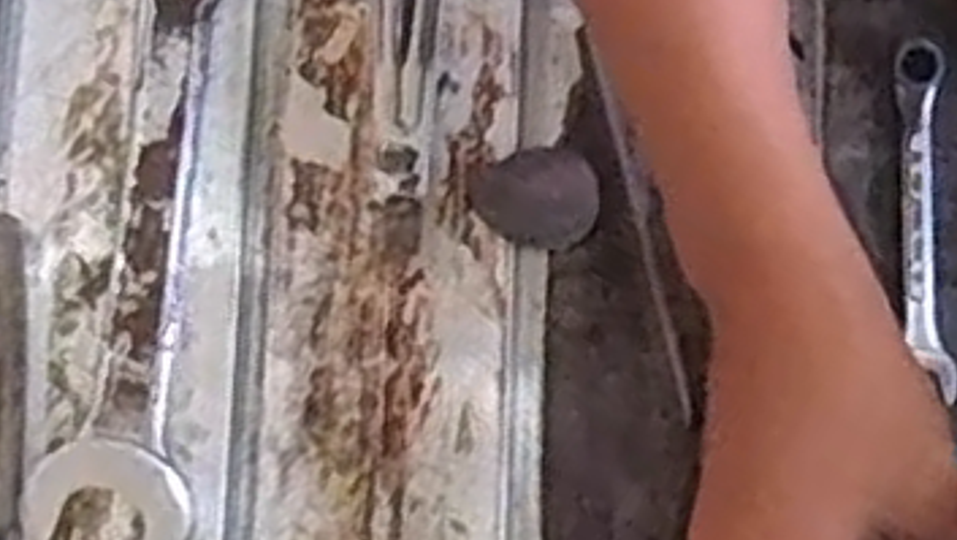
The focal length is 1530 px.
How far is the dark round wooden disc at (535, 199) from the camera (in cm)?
55.9
